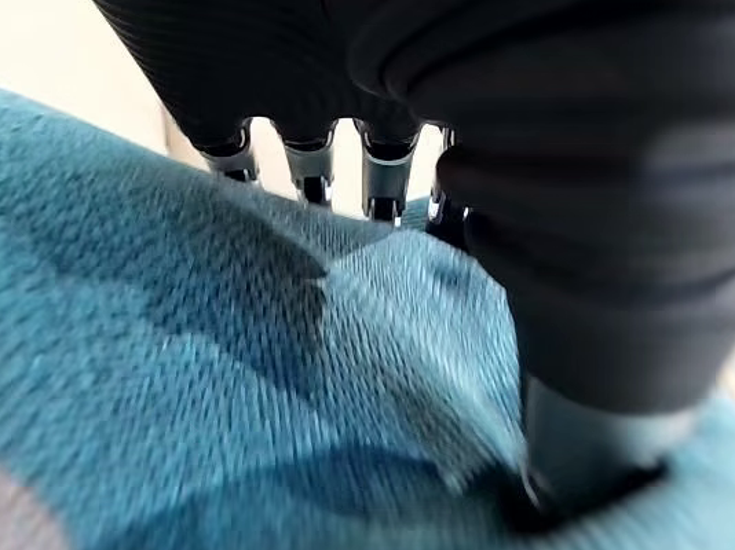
1. How much distance separates the camera from pixel (x=653, y=338) (millimeters)? Leave out the unit.
61
2. Estimate the real-world distance between pixel (x=321, y=147) and pixel (x=653, y=338). Report lengths in millimeters. Leave out the unit.
126
3. which is deeper pixel (x=509, y=164) or pixel (x=95, y=354)
pixel (x=95, y=354)
4. How far does pixel (x=205, y=525) lie from the point of view of this shot (millimeters)? Leave out the unit.
77
5. Depth of pixel (x=321, y=147) from the viewer (millimeters)? Leave out the unit.
159
6. Tell me if pixel (x=541, y=486) is nearer to the camera than 200 mm. Reply YES or NO.
YES.
7. depth of pixel (x=677, y=400)
Report lengths in millimeters. Leave out the unit.
68
